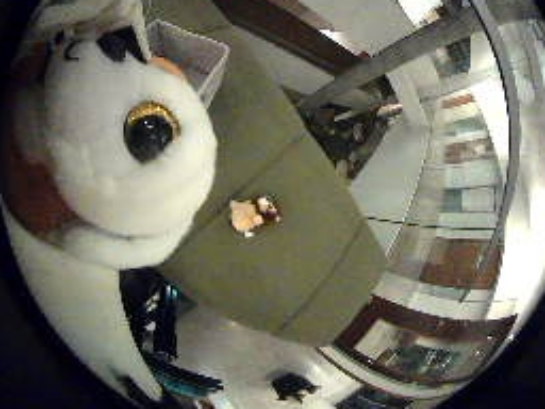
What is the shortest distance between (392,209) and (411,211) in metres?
0.34

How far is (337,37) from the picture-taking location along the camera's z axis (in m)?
2.64

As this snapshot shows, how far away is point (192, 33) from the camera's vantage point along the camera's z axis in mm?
318

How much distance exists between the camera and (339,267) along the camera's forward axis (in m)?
0.75

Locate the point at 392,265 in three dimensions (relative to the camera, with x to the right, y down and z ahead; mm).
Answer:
(1580, 950, 1843)

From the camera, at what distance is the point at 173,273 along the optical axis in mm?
469

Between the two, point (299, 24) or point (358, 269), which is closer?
point (358, 269)

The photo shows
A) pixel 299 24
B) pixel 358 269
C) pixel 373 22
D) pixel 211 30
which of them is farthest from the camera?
pixel 299 24

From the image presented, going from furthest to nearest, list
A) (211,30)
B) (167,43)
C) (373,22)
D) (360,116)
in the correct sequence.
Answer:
(360,116) > (373,22) > (211,30) > (167,43)

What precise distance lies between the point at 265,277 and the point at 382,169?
3877mm

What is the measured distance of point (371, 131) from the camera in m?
4.65

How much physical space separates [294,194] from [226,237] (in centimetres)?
27.8

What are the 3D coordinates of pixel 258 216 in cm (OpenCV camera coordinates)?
(-3.9, 3.4, 45.9)

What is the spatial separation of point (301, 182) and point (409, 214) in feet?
8.78

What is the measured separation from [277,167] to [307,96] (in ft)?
18.27

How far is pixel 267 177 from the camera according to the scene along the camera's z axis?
539 millimetres

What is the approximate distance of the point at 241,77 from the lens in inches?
17.18

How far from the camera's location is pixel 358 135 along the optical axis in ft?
15.78

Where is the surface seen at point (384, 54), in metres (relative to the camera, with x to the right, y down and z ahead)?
(2.804, -3.461, 2.126)

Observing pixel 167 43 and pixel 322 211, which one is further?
pixel 322 211

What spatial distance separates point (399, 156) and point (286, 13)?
5329mm

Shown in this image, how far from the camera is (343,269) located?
2.529 feet

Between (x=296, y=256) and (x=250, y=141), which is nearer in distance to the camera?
(x=250, y=141)
